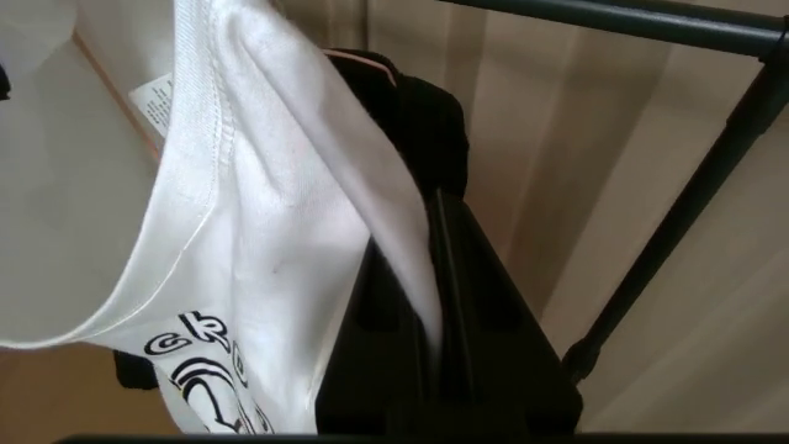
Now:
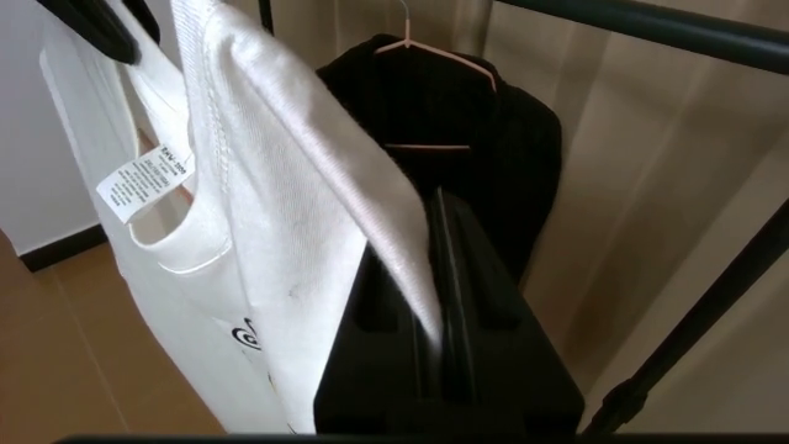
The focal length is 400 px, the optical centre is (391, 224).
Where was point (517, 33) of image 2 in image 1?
[395, 19]
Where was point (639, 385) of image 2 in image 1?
[593, 343]
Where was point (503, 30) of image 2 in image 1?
[383, 16]
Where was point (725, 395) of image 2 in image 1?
[635, 320]
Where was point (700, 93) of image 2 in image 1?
[580, 61]
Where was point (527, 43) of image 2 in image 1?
[407, 29]
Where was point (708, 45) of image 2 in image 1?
[622, 23]
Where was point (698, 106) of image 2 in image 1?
[579, 74]
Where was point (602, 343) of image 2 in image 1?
[527, 302]
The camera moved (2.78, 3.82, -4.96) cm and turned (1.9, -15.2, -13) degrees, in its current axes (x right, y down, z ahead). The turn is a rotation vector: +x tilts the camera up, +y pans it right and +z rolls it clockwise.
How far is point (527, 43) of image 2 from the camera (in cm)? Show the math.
Same point in image 1: (407, 29)
Lens distortion: small
Corrected for the turn = (407, 29) rotated by (-1.9, 15.2, 13) degrees = (560, 55)
Parallax in x = 560 − 527 = 33 px
Pixels from centre = 560 − 391 = 169 px
Depth = (focal length × move right − pixels from centre × move ahead) / parallax = (400 × 2.78 − 169 × (-4.96)) / 33 = (1112 − (-838.24)) / 33 = 1950.24 / 33 = 59.1 cm
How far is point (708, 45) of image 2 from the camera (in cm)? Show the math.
Same point in image 1: (622, 23)
Lens distortion: small
Corrected for the turn = (622, 23) rotated by (-1.9, 15.2, 13) degrees = (840, 76)
Parallax in x = 840 − 708 = 132 px
Pixels from centre = 840 − 391 = 449 px
Depth = (focal length × move right − pixels from centre × move ahead) / parallax = (400 × 2.78 − 449 × (-4.96)) / 132 = (1112 − (-2227.04)) / 132 = 3339.04 / 132 = 25.3 cm
